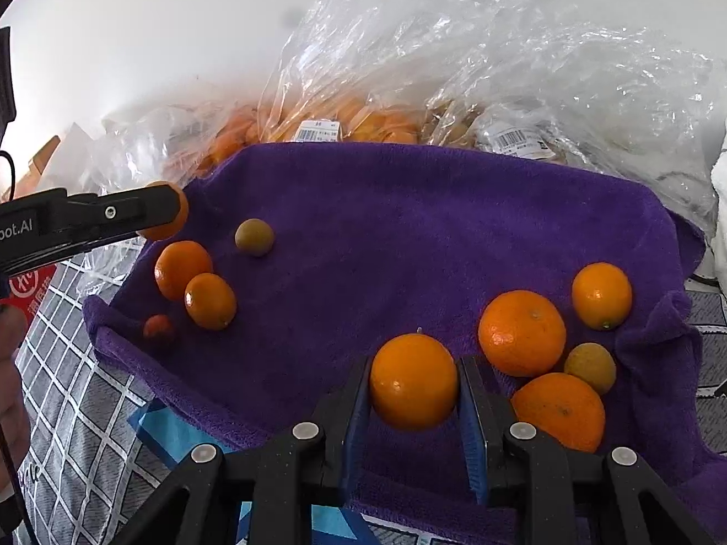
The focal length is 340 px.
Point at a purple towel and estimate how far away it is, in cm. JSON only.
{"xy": [393, 239], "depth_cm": 21.4}
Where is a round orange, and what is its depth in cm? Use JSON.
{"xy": [522, 332], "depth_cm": 13.6}
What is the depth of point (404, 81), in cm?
27.8
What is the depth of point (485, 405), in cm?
8.8
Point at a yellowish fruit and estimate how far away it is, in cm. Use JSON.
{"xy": [589, 361], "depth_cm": 13.0}
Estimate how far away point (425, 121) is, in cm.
27.7
